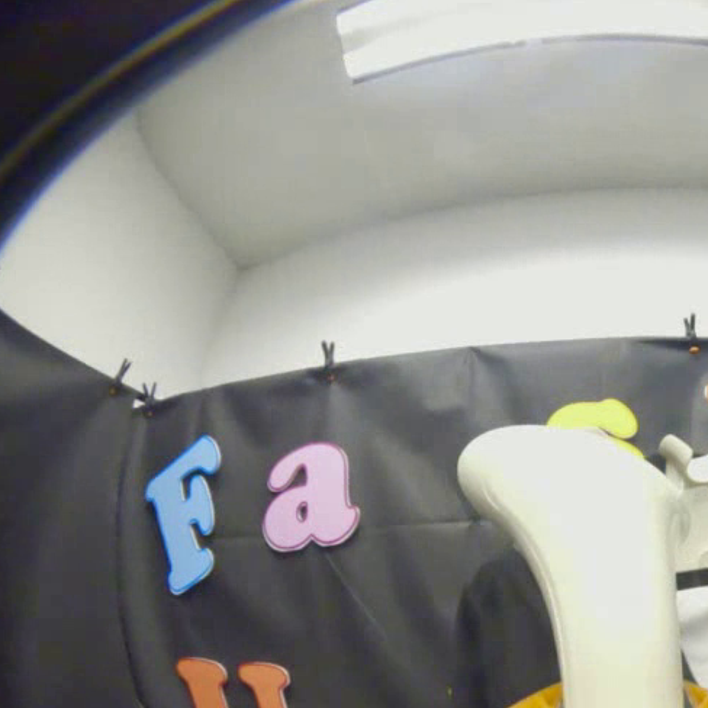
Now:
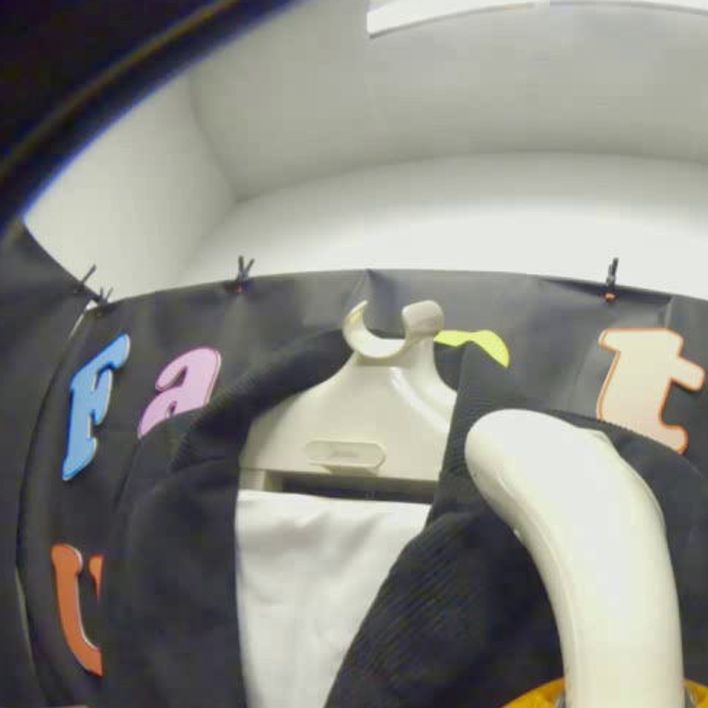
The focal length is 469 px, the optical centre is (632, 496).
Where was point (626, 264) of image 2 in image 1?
[700, 316]
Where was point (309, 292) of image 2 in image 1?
[417, 375]
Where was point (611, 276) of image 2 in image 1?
[690, 330]
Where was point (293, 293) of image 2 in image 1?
[399, 378]
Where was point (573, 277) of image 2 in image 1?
[659, 335]
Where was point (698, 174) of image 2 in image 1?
[702, 202]
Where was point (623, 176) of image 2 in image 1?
[637, 213]
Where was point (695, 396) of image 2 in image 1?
out of view
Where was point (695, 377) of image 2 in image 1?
out of view
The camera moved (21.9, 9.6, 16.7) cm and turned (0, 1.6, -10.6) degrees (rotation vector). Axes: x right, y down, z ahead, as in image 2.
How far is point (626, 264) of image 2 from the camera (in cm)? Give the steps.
Same point in image 1: (700, 316)
Lens distortion: too large to triangulate
Depth by eye ≈ 89.8 cm
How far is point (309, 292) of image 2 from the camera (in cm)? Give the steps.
Same point in image 1: (417, 375)
Lens distortion: too large to triangulate
Depth by eye ≈ 62.9 cm
